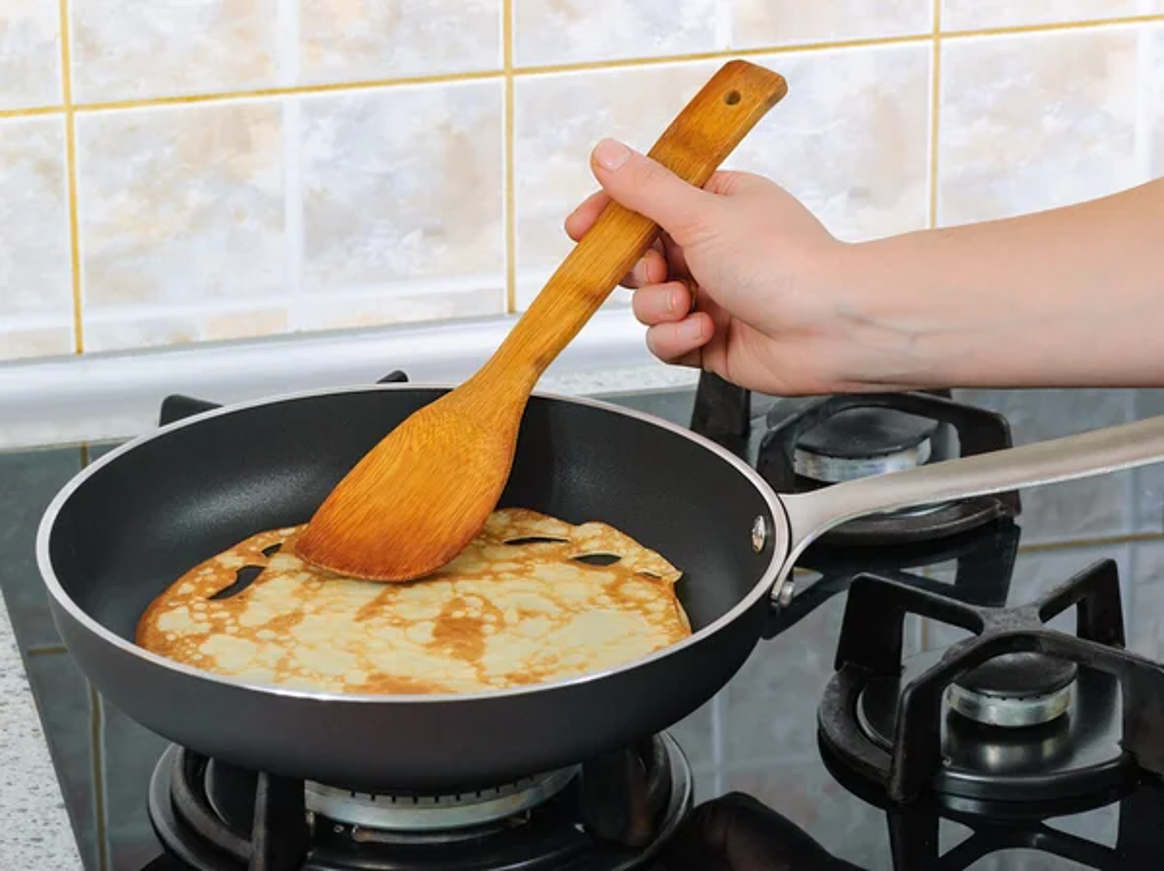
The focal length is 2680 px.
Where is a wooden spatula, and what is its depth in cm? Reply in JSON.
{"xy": [487, 410], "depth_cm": 104.9}
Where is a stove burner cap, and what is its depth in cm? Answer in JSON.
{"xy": [435, 806], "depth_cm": 91.0}
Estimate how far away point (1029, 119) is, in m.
1.30
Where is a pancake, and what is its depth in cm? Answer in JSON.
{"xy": [431, 617], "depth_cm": 100.6}
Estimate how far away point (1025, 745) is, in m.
0.96
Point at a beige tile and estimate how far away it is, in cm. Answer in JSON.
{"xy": [794, 146], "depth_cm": 127.5}
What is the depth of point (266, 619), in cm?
100.3
